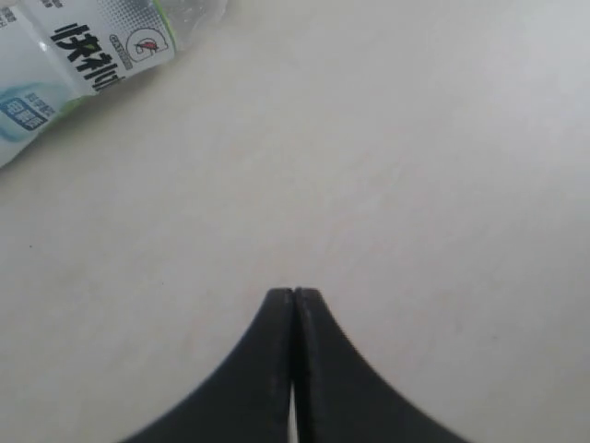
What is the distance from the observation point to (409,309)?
254 mm

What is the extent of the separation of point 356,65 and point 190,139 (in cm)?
11.9

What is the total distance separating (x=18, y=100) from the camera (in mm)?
229

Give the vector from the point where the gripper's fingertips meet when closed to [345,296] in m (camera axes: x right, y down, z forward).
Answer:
(0.027, 0.022, 0.135)

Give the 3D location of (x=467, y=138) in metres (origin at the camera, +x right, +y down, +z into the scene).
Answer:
(0.110, -0.039, 0.287)

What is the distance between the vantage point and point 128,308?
24.9 centimetres

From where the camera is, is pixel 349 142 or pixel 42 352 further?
pixel 349 142

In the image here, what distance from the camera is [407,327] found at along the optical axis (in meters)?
0.251

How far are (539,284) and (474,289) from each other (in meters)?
0.038

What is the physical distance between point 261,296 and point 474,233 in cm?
13.0

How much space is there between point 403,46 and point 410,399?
0.714ft

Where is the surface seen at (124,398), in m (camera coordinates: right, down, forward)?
(-0.087, 0.102, 0.236)

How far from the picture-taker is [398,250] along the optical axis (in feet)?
0.866

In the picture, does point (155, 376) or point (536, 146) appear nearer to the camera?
point (155, 376)

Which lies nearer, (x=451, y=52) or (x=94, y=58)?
(x=94, y=58)

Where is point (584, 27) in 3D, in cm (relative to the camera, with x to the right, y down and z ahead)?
(20.1, -12.0, 31.6)

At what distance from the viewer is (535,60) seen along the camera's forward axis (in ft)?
1.006

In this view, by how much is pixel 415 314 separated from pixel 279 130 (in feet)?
0.443

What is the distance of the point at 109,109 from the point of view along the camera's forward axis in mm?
285

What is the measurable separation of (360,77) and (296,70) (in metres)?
0.042

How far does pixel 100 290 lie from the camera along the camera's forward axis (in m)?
0.252

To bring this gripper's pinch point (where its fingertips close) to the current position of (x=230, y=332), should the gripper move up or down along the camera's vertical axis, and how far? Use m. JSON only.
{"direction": "down", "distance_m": 0.040}

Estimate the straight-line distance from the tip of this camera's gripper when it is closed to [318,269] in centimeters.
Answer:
14.0

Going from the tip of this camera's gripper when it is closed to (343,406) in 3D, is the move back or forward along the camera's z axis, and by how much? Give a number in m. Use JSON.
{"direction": "back", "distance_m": 0.052}

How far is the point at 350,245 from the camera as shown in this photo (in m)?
0.264
